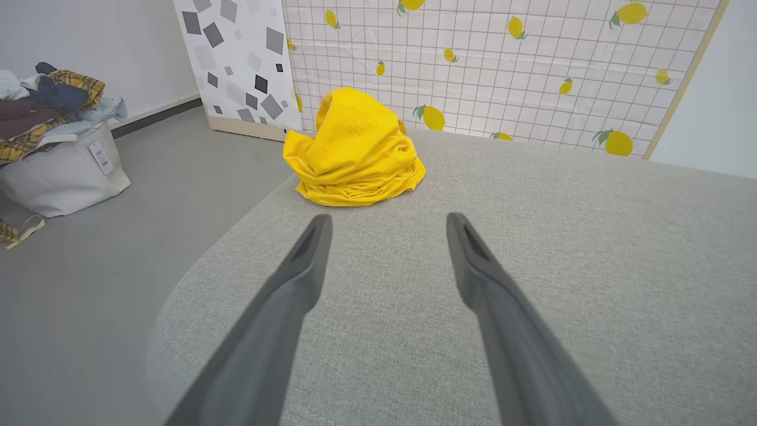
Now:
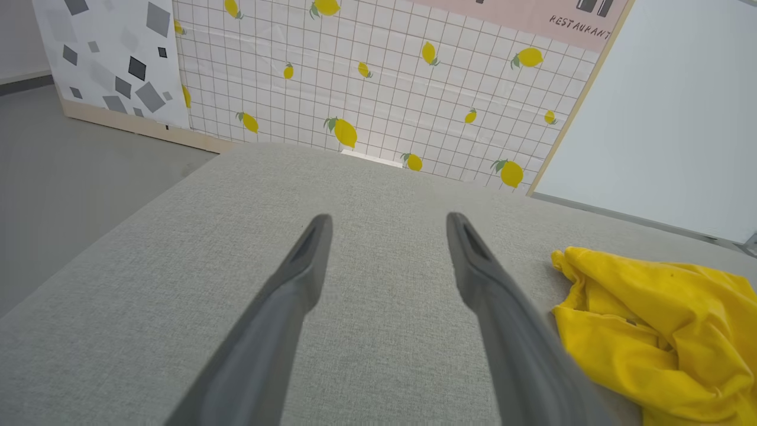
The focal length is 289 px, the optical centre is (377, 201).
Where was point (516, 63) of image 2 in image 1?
[615, 22]
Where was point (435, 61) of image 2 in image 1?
[523, 35]
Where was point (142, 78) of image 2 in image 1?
[265, 91]
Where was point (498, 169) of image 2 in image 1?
[601, 141]
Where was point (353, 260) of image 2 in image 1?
[452, 202]
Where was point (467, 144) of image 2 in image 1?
[563, 117]
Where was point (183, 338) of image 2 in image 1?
[336, 246]
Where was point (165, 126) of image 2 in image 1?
[283, 130]
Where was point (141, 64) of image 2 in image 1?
[264, 80]
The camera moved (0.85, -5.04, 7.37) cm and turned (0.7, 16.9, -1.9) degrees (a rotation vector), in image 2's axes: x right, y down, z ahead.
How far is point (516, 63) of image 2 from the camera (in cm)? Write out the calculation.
In image 1: (615, 22)
Lens distortion: too large to triangulate
Estimated depth ≈ 80.4 cm
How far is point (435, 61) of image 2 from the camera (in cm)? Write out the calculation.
In image 1: (523, 35)
Lens distortion: small
With the camera's turn undone = (523, 35) rotated by (-0.7, -16.9, 1.9) degrees = (432, 58)
Disparity in x = 432 - 435 = -3 px, too small to triangulate
Estimated depth ≈ 82.5 cm
